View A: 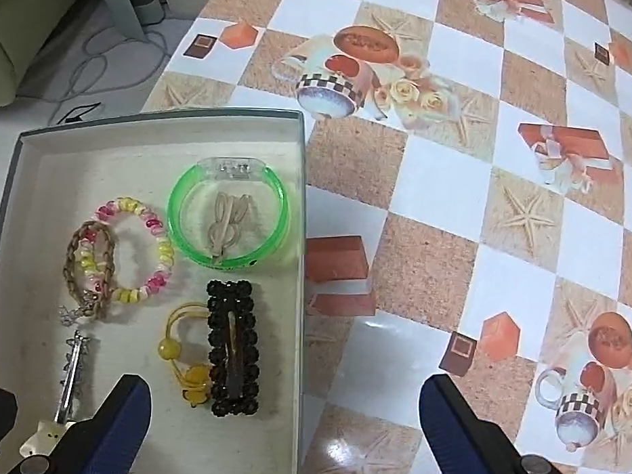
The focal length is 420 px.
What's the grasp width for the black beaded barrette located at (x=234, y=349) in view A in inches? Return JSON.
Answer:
{"value_in": 1.1}
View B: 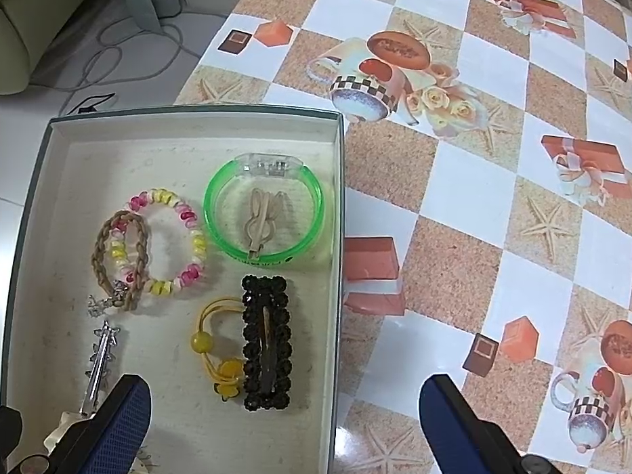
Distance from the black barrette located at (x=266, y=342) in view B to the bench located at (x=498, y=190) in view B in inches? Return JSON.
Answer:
{"value_in": 7.9}
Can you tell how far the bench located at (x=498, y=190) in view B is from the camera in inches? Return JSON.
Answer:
{"value_in": 11.0}
